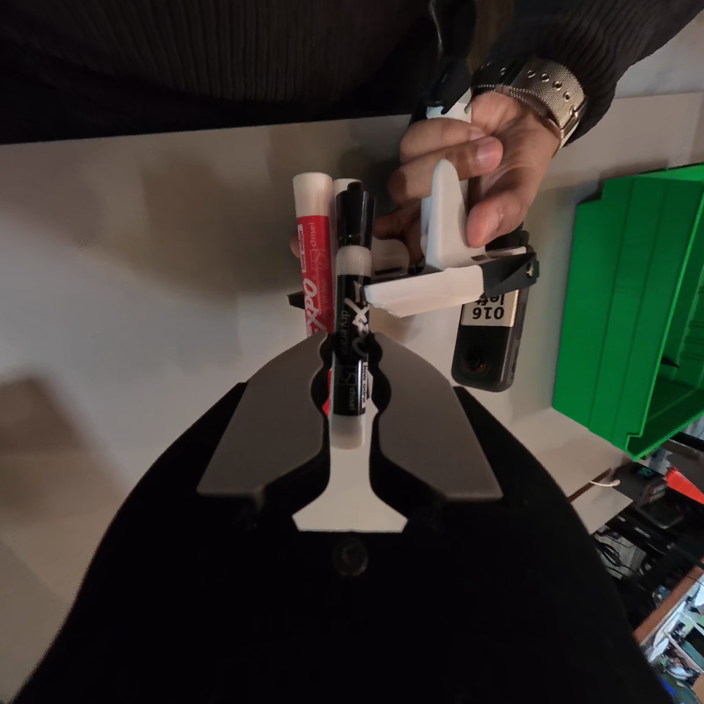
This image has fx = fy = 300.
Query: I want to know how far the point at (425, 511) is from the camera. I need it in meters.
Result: The camera is 0.061 m from the point at (425, 511).
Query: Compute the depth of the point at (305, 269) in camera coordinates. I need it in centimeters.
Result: About 13.9 cm.
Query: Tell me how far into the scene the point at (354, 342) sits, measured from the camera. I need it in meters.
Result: 0.135 m, roughly.
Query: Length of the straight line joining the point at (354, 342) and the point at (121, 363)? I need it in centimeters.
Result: It comes to 16.1 cm.
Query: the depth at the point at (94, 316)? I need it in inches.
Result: 7.0 in from the camera.
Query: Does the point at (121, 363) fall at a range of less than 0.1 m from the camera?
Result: nope
